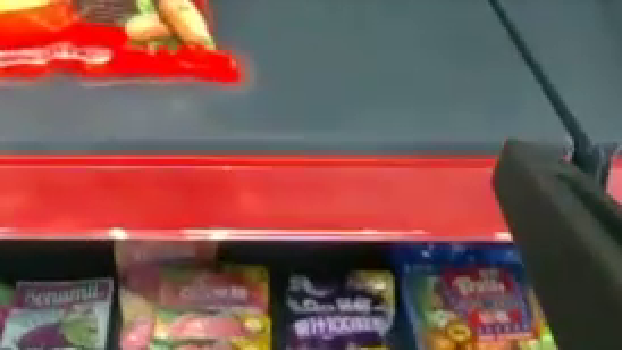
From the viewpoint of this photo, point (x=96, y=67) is 35.9 centimeters away.
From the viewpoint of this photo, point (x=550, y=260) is 12.4 centimeters away.
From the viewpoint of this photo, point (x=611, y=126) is 38.5 centimeters away.
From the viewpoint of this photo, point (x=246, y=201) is 34.0 centimeters away.
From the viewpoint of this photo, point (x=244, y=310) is 72.7 centimeters away.
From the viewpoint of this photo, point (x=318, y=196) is 34.6 centimeters away.
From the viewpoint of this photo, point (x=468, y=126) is 37.0 centimeters away.
